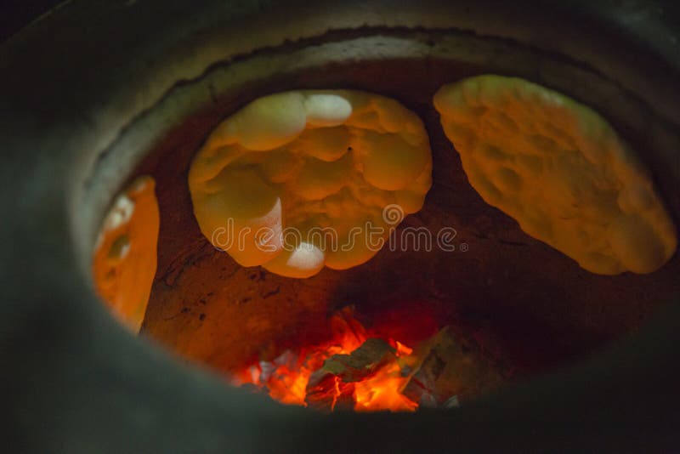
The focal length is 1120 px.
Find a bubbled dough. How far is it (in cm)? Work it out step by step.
Position in the image: (308, 178)
Edge pixels: (194, 212), (428, 143)
Size in the image = √((428 − 194)² + (212 − 143)²) = 244 px
Physical size ≈ 24.0 cm
Depth = focal length × physical size / size in the image = 1120 × 24.0 / 244 = 110.2 cm
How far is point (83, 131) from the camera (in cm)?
93.5
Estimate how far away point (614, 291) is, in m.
1.131
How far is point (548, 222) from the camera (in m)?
1.107
